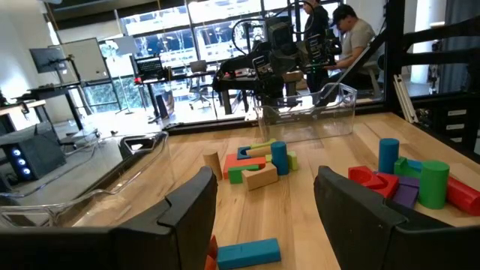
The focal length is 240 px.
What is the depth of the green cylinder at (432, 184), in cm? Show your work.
Actual size ≈ 5.9 cm
Endpoints: (430, 207), (436, 161)
Size in the image = √((436 - 430)² + (207 - 161)²) = 46 px
Depth = focal length × actual size / size in the image = 240 × 5.9 / 46 = 30.8 cm
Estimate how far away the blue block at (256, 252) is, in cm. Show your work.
Actual size ≈ 7.1 cm
Endpoints: (217, 259), (279, 249)
Size in the image = √((279 - 217)² + (259 - 249)²) = 63 px
Depth = focal length × actual size / size in the image = 240 × 7.1 / 63 = 27.0 cm
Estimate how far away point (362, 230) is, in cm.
6.9
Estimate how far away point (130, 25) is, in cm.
321.9
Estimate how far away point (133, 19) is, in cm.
319.2
